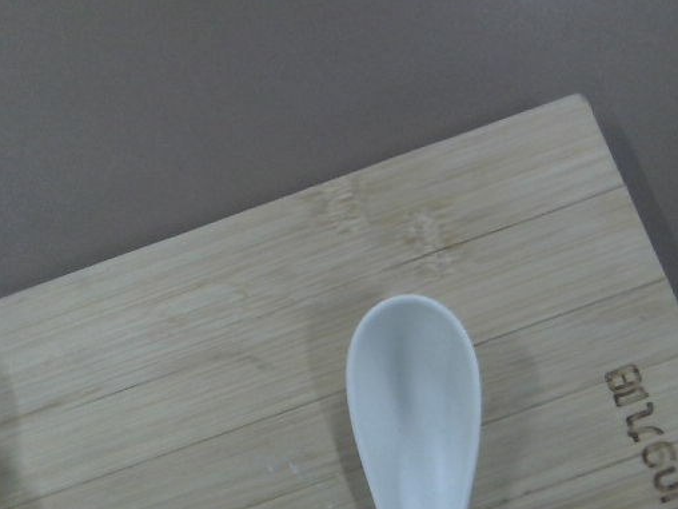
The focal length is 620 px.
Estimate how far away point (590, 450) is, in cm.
17.7
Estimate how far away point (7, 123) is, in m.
0.220
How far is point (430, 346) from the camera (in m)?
0.171
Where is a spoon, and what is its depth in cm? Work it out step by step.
Pixel: (413, 372)
Edge pixels: (359, 450), (477, 450)
Apparent size = 477 − 359 = 118 px
True size ≈ 3.1 cm
Distance = focal length × true size ÷ apparent size = 620 × 3.1 ÷ 118 = 16.3 cm
